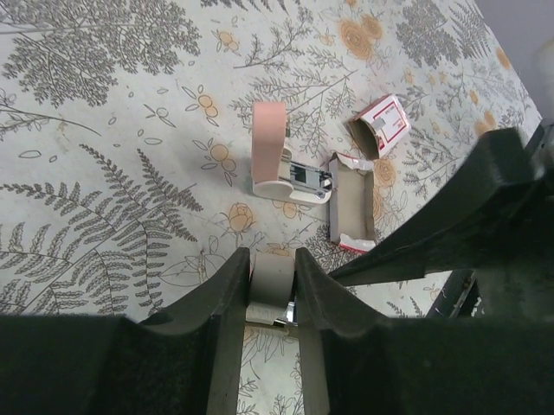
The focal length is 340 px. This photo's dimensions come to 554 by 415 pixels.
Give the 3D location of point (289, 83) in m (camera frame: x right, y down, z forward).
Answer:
(0.008, -0.103, 0.268)

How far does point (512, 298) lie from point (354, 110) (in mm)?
213

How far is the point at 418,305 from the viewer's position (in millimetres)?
276

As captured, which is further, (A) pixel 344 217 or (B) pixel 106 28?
(A) pixel 344 217

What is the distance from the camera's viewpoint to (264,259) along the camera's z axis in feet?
0.428

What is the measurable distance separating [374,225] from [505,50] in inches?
22.14

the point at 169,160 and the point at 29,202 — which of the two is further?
the point at 169,160

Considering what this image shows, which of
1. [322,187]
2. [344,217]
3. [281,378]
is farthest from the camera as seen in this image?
[344,217]

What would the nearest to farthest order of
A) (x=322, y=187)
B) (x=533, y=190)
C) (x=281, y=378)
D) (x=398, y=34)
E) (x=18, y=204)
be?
(x=533, y=190)
(x=18, y=204)
(x=281, y=378)
(x=322, y=187)
(x=398, y=34)

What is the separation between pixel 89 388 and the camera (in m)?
0.030

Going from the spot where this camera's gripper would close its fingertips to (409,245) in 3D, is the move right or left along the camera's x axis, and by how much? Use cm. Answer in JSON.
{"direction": "right", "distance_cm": 6.0}

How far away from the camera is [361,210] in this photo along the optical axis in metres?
0.269

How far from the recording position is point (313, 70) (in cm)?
28.8

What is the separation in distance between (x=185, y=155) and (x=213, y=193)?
28mm

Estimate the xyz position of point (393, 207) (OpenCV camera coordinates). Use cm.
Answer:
(10.0, -0.4, 29.4)

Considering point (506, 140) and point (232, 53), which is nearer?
point (506, 140)

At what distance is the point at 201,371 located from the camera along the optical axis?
57 mm

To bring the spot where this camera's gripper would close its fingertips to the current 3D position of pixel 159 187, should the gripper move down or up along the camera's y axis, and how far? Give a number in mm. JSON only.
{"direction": "up", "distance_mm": 33}

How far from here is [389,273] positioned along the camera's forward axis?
17.0cm

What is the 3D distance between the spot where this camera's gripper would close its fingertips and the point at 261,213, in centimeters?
7.4

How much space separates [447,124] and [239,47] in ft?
0.864

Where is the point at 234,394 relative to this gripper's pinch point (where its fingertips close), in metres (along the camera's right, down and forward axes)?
(-0.009, 0.035, -0.051)

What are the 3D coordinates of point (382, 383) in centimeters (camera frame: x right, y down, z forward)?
(1.2, 1.9, 3.8)

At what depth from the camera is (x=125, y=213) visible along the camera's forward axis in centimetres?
17.6

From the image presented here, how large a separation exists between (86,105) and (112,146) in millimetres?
26

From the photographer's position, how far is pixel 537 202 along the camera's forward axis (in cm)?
10.3

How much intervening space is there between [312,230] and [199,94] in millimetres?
119
